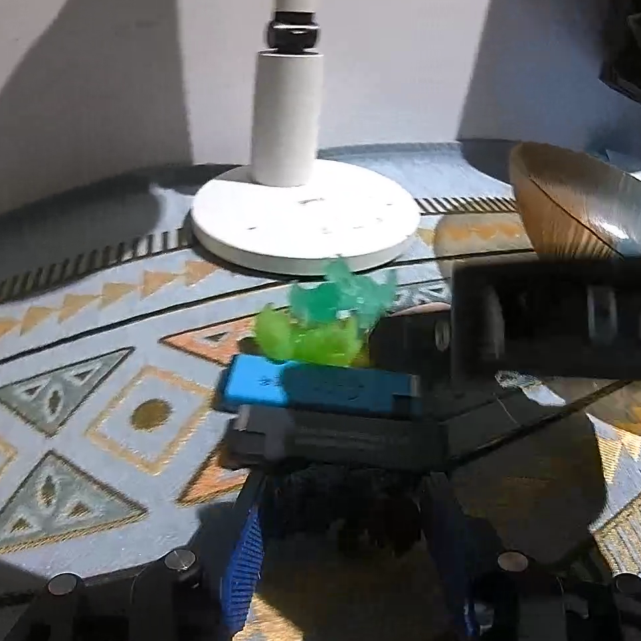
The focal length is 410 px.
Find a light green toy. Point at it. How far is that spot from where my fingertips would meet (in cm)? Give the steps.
Where the fingertips would meet: at (342, 484), depth ≈ 13.1 cm
Light green toy: at (331, 316), depth ≈ 17.3 cm
Ahead = object depth − fingertip depth = 17.3 − 13.1 = 4.2 cm
Right of the fingertips ≈ -0.5 cm
Down from the fingertips ≈ -6.1 cm
Distance = √(ahead² + right² + down²) = √(4.2² + (-0.5)² + (-6.1)²) = 7.4 cm
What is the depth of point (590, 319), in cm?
5.7
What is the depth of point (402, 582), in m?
0.12
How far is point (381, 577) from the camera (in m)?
0.13
